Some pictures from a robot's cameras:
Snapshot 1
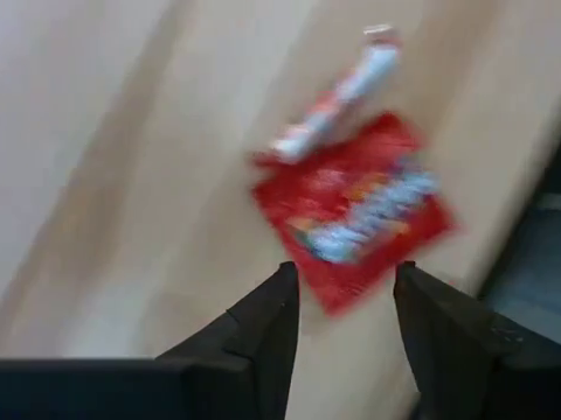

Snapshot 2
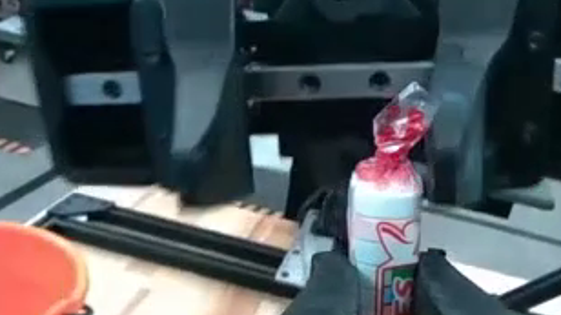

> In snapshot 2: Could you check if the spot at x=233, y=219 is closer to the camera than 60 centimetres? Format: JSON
{"result": false}
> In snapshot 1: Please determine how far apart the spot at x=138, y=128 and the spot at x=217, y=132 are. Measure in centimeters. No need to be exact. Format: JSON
{"result_cm": 3}
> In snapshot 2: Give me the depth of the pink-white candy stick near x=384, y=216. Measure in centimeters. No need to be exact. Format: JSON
{"result_cm": 10}
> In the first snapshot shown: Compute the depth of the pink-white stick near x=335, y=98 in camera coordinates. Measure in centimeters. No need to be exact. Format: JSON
{"result_cm": 16}
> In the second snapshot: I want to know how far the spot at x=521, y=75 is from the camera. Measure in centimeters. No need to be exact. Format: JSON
{"result_cm": 15}
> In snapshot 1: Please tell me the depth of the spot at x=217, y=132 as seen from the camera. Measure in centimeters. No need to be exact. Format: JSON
{"result_cm": 15}
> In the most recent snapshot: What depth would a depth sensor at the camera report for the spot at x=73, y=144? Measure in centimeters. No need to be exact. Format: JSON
{"result_cm": 19}
